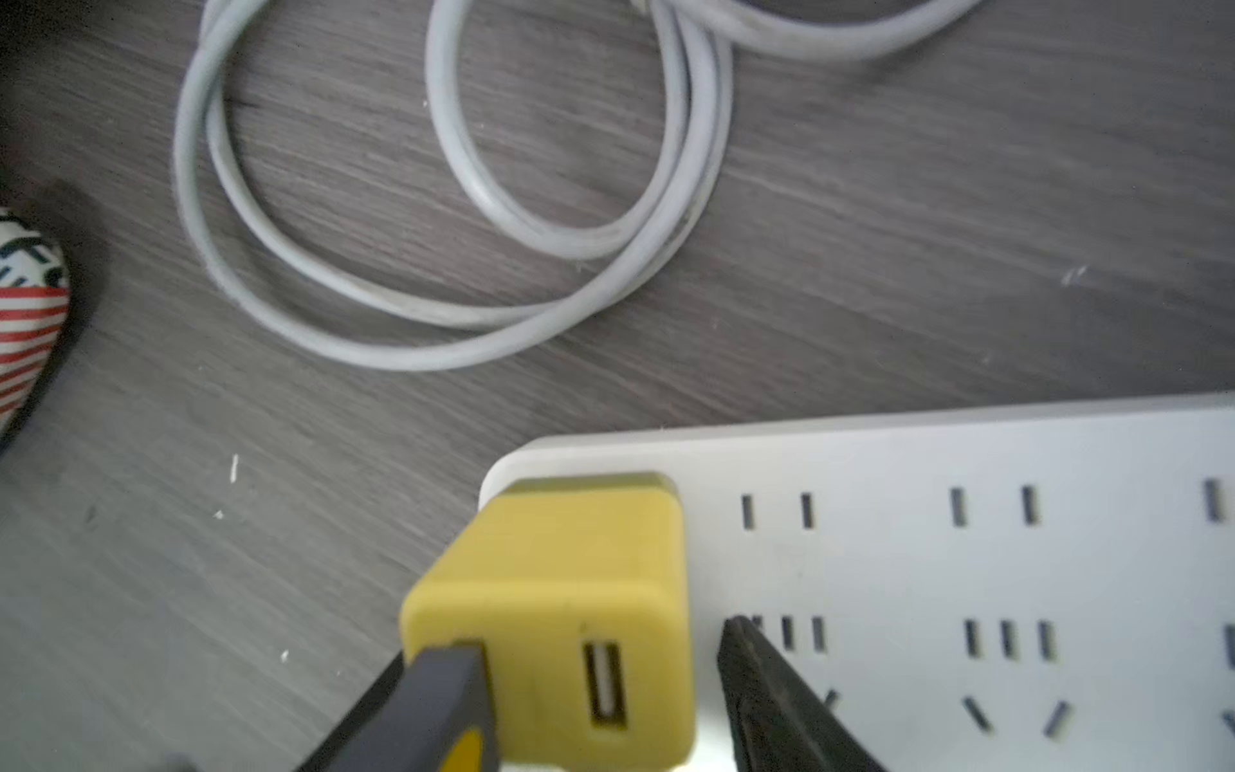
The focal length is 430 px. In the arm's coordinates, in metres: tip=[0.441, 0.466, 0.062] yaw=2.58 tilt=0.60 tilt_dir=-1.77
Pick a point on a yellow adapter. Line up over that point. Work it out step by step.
Yellow adapter: pixel (559, 580)
Where the gripper would land: (625, 583)
Gap right in the image ≈ 0.003 m
Gap up in the image ≈ 0.021 m
Image right, in the arm's axes = (cos(yaw), sin(yaw)) = (cos(2.58), sin(2.58)) = (-0.846, 0.533)
Image up, in the arm's axes = (-sin(yaw), cos(yaw)) = (-0.533, -0.846)
Move = gap right × image right + gap up × image up = 0.003 × (-0.846, 0.533) + 0.021 × (-0.533, -0.846) = (-0.014, -0.016) m
Target = tip + move = (0.441, 0.466) + (-0.014, -0.016) = (0.427, 0.450) m
Length of the move = √((-0.014)² + (-0.016)²) = 0.021 m
Lined up already (within 0.02 m)? 0.021 ≥ 0.02, so no
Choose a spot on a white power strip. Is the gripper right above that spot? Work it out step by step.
White power strip: pixel (979, 567)
Where the gripper would land: (625, 583)
Gap right in the image ≈ 0.078 m
Gap up in the image ≈ 0.017 m
Image right, in the arm's axes = (cos(yaw), sin(yaw)) = (cos(2.58), sin(2.58)) = (-0.846, 0.533)
Image up, in the arm's axes = (-sin(yaw), cos(yaw)) = (-0.533, -0.846)
Move = gap right × image right + gap up × image up = 0.078 × (-0.846, 0.533) + 0.017 × (-0.533, -0.846) = (-0.075, 0.027) m
Target = tip + move = (0.441, 0.466) + (-0.075, 0.027) = (0.366, 0.493) m
Length of the move = √((-0.075)² + 0.027²) = 0.080 m
Lined up (within 0.02 m)? 0.080 ≥ 0.02, so no
